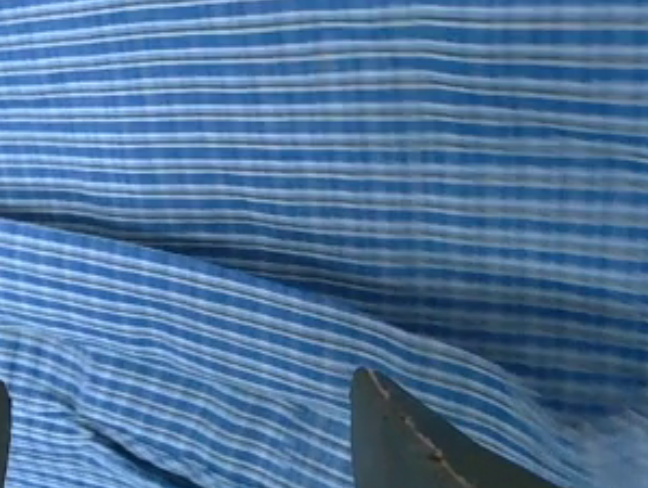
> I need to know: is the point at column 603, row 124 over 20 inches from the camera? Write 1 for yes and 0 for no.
0
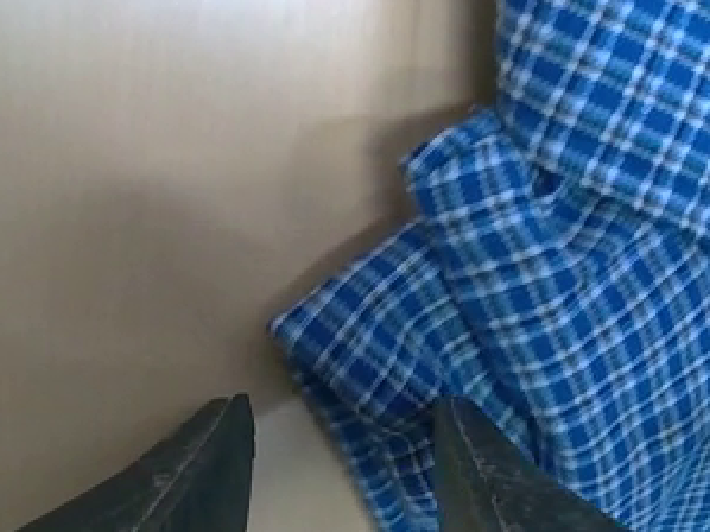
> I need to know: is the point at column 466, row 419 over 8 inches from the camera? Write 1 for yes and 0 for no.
0
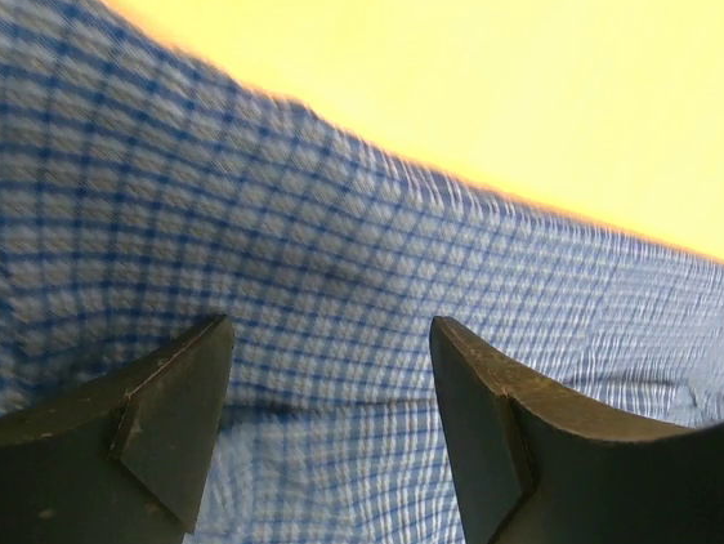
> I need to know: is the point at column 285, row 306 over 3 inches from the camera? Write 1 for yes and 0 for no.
1
